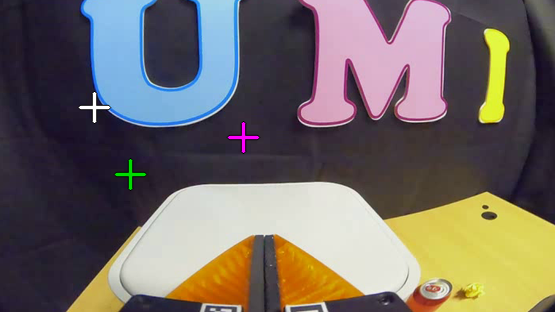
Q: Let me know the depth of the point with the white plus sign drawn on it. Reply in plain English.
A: The photo places the point with the white plus sign drawn on it at a depth of 39.6 cm.
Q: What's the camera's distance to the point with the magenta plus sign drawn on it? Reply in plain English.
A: The estimated depth of the point with the magenta plus sign drawn on it from the camera is 48.0 cm.
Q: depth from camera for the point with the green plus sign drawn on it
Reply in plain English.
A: The point with the green plus sign drawn on it appears at a camera distance of 47.3 cm.
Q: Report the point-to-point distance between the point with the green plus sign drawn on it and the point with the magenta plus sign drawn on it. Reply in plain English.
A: The Euclidean distance from the point with the green plus sign drawn on it to the point with the magenta plus sign drawn on it measures 26.0 cm.
